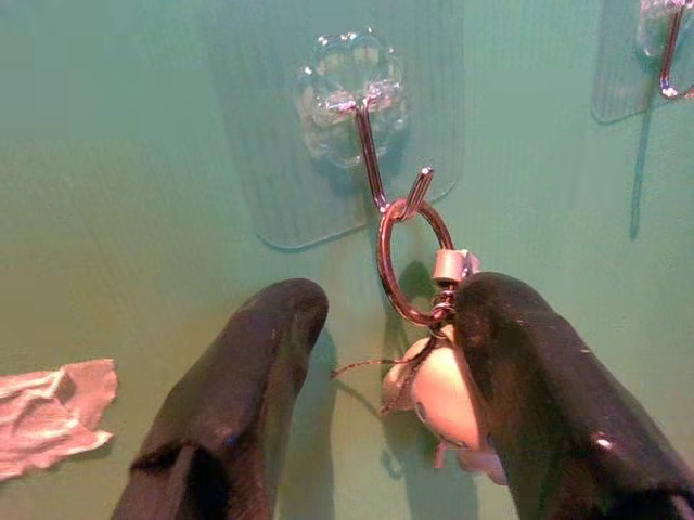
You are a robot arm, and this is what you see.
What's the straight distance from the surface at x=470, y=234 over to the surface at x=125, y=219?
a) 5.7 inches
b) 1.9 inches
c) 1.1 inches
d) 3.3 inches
d) 3.3 inches
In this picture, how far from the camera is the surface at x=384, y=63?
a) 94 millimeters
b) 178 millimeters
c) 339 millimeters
a) 94 millimeters
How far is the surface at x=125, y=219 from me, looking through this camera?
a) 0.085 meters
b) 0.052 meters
a) 0.085 meters
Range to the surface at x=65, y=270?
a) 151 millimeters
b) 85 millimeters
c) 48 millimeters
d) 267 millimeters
b) 85 millimeters
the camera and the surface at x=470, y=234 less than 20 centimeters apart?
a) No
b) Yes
b) Yes
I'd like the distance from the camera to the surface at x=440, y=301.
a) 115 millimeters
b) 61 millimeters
a) 115 millimeters
